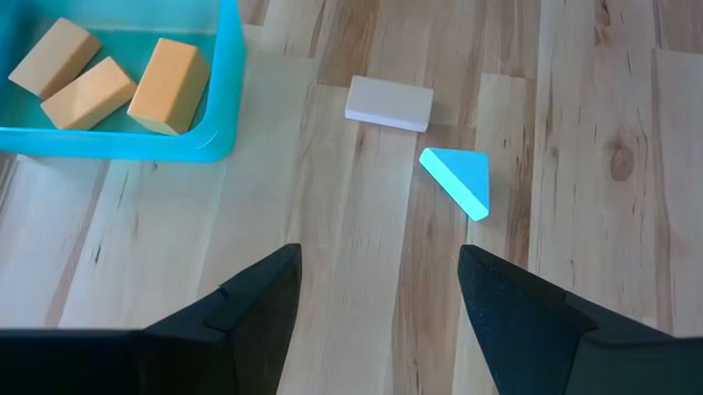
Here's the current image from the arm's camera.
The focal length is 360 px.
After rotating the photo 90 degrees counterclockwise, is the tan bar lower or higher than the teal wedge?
Lower
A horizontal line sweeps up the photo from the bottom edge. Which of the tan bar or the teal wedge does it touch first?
The teal wedge
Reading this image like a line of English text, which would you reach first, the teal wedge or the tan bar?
The tan bar
